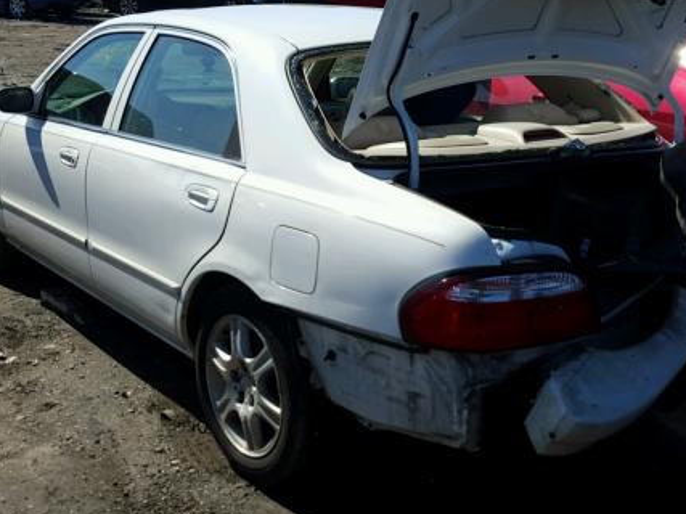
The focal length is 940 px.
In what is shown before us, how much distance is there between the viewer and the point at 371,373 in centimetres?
281

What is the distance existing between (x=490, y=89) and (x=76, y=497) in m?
2.49

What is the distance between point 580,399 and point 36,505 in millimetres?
1884

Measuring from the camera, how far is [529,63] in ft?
10.9

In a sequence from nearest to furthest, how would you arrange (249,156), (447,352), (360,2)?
(447,352) → (249,156) → (360,2)

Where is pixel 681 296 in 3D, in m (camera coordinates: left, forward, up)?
(-1.19, 3.28, -0.14)

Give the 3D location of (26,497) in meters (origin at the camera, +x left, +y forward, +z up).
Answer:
(1.11, 3.28, -0.84)

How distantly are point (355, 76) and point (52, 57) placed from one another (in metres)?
13.0

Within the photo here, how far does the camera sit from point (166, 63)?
392cm

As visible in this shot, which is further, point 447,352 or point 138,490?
point 138,490

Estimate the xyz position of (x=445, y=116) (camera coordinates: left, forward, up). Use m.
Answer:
(-0.43, 3.89, 0.58)

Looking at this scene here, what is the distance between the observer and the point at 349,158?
300cm

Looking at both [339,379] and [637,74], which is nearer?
[339,379]

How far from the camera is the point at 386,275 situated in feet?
8.86

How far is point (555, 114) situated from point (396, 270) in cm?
152

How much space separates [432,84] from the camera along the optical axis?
10.1 ft

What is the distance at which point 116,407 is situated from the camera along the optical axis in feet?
12.9

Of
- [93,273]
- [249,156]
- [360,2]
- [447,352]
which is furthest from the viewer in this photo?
[360,2]

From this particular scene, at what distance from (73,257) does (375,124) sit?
5.68ft

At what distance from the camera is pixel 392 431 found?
9.37 ft

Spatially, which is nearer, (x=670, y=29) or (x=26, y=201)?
(x=670, y=29)

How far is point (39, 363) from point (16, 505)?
1190 millimetres

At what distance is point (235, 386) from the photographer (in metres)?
3.40
